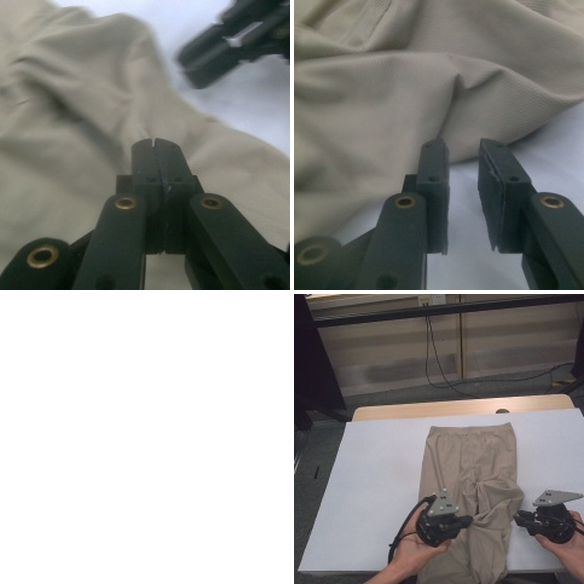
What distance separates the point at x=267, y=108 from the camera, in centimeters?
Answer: 22.9 centimeters
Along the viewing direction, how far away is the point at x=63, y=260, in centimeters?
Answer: 5.4 centimeters
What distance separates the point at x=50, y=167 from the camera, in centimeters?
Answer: 16.3 centimeters
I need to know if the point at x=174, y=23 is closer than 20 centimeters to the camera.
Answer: no
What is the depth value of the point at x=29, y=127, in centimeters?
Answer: 16.8 centimeters
